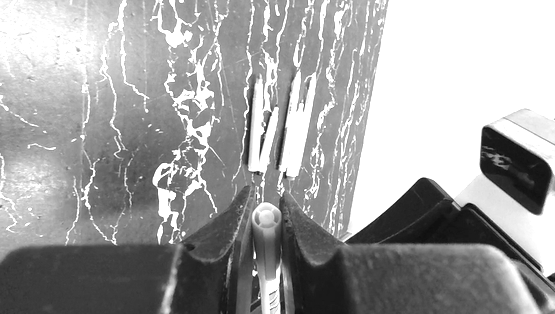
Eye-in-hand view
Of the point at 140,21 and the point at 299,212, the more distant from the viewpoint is the point at 140,21.
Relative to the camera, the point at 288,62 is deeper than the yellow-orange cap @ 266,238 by 9.5 in.
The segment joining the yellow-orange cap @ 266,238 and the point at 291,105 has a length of 10.9 in.
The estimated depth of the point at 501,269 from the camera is 1.3 in.
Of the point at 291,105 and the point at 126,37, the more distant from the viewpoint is the point at 291,105.
